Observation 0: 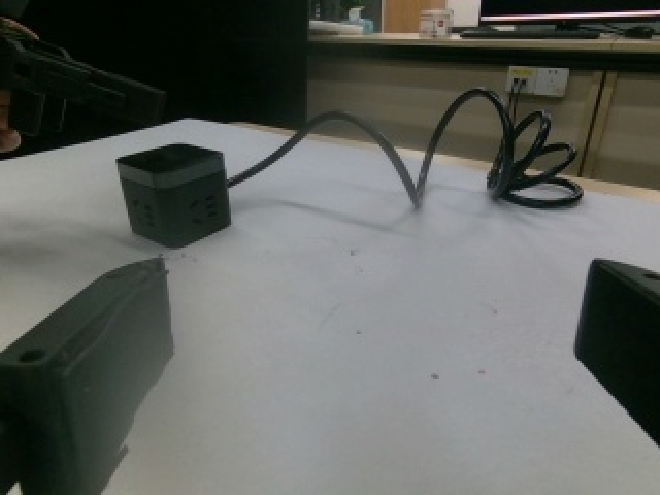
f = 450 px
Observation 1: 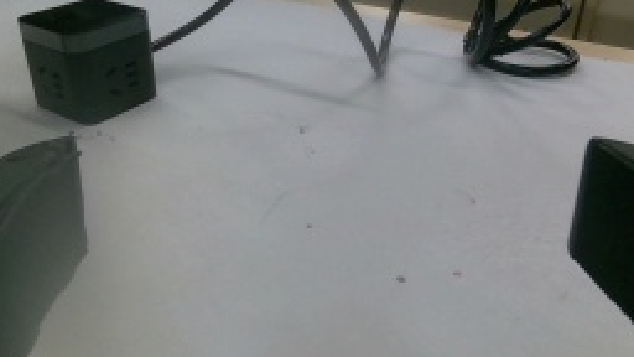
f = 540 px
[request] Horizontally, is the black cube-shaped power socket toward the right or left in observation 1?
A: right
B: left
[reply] B: left
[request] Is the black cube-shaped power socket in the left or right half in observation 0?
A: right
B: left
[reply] B: left
